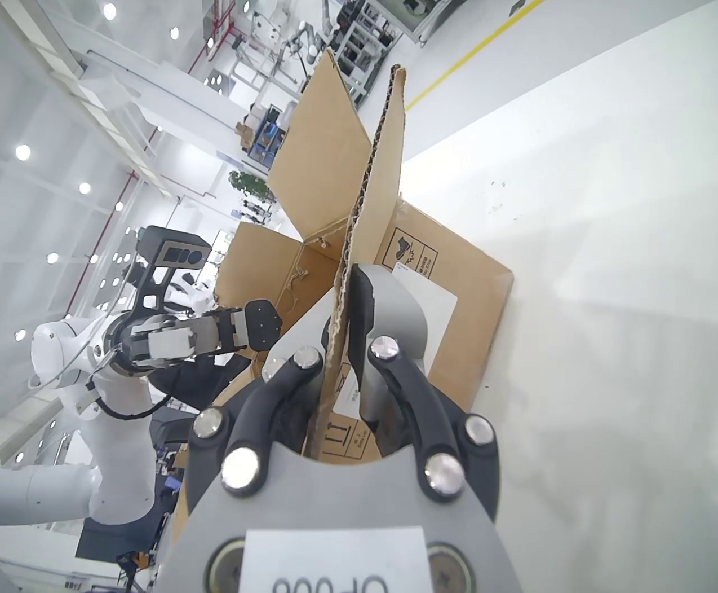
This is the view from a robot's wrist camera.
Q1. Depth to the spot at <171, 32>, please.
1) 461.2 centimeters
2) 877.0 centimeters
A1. 1)

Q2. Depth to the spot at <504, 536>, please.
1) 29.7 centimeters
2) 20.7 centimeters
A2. 2)

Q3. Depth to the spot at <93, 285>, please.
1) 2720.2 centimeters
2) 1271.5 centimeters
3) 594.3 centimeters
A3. 3)

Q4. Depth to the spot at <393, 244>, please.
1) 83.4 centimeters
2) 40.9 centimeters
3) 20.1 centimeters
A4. 3)

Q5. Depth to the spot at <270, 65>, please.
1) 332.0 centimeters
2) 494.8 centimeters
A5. 2)

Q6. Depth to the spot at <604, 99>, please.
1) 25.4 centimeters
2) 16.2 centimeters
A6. 1)

